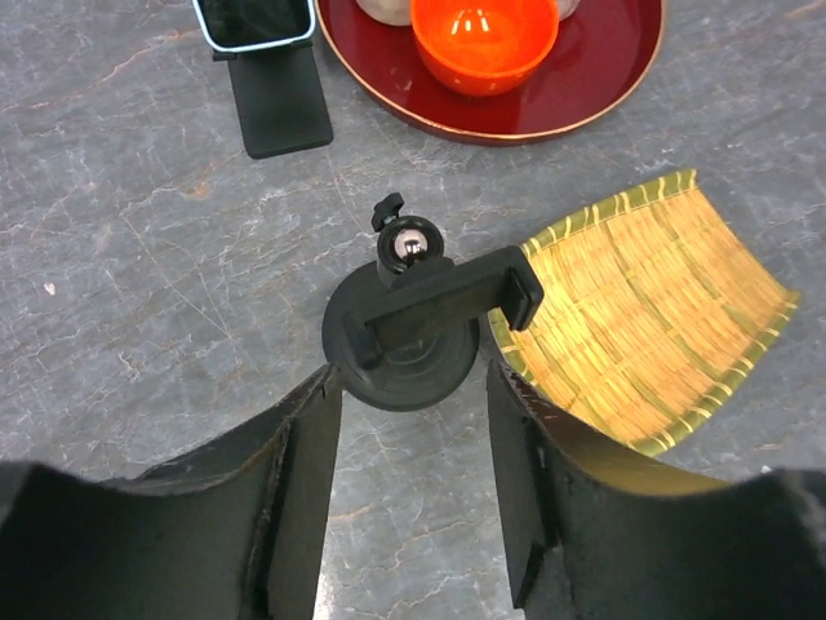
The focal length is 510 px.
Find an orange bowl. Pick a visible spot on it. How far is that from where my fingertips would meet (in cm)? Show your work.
Where the fingertips would meet: at (414, 375), depth ≈ 14.9 cm
Orange bowl: at (480, 45), depth ≈ 40.0 cm
Forward = object depth − fingertip depth = 40.0 − 14.9 = 25.1 cm
Right of the fingertips ≈ 5.0 cm
Down from the fingertips ≈ -23.0 cm
Distance = √(forward² + right² + down²) = √(25.1² + 5.0² + (-23.0)²) = 34.4 cm
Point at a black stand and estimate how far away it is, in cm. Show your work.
Location: (276, 84)
Opposite edges: (236, 107), (320, 86)
Size in the image = √((320 − 236)² + (107 − 86)²) = 87 px
True size ≈ 6.9 cm
Depth = focal length × true size ÷ size in the image = 510 × 6.9 ÷ 87 = 40.4 cm
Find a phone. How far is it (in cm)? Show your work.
Location: (236, 26)
Opposite edges: (200, 26), (314, 26)
Size in the image = 314 − 200 = 114 px
True size ≈ 7.4 cm
Depth = focal length × true size ÷ size in the image = 510 × 7.4 ÷ 114 = 33.1 cm
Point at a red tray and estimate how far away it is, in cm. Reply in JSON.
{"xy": [603, 52], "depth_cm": 44.0}
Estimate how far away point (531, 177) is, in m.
0.41
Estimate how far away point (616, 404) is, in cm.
35.2
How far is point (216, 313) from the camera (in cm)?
36.6
